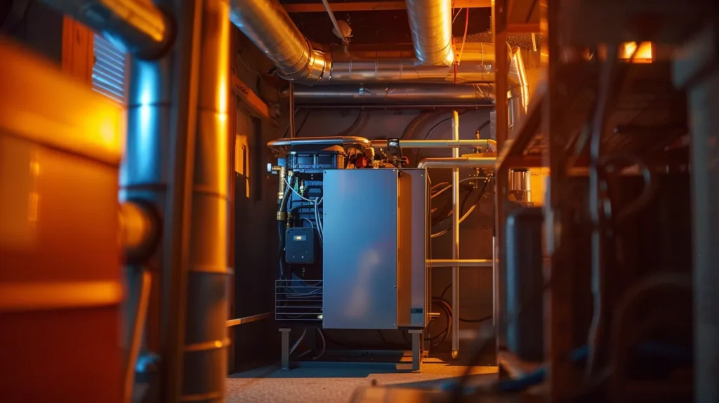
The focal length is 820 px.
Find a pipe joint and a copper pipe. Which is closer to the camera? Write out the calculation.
Pipe joint: at (139, 230), depth ≈ 251.4 cm
Copper pipe: at (456, 242), depth ≈ 449.8 cm
Comparison: 251.4 < 449.8
Answer: pipe joint
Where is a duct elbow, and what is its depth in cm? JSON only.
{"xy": [307, 67], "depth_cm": 436.1}
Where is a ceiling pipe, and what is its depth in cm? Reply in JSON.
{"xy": [394, 95], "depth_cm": 472.7}
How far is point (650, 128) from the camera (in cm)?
258.3
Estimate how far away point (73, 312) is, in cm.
216.6
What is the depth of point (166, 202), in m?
2.573
